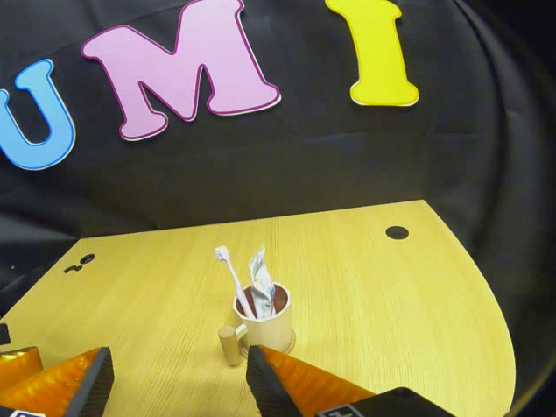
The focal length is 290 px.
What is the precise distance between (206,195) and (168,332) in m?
0.376

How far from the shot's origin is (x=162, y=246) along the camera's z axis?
2.170ft

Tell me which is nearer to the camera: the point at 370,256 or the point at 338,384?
the point at 338,384

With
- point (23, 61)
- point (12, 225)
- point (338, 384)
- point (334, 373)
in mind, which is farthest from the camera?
point (12, 225)

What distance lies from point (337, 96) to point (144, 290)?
613 millimetres

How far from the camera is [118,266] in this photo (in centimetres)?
59.5

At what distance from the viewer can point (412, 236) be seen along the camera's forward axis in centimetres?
55.8

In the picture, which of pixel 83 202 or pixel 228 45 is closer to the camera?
pixel 228 45

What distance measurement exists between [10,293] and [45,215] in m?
0.478

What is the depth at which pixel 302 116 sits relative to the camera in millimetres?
560

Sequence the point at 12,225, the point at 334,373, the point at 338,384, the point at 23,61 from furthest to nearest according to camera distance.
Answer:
1. the point at 12,225
2. the point at 23,61
3. the point at 334,373
4. the point at 338,384

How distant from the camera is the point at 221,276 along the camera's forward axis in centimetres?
53.8

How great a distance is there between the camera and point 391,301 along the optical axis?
414 millimetres

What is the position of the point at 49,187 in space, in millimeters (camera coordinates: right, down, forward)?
(-623, -85, 587)

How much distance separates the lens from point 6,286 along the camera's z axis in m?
0.645

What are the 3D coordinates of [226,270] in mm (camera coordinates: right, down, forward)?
(-102, 143, 555)

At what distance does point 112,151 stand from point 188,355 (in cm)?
53.1

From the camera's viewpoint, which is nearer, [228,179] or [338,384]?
[338,384]

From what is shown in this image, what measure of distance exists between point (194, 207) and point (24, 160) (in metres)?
0.517

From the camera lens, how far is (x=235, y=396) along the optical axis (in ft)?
0.947

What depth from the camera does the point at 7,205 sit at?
1.921ft

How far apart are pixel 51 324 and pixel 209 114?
631 mm

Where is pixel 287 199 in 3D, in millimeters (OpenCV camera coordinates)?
(24, -25, 676)
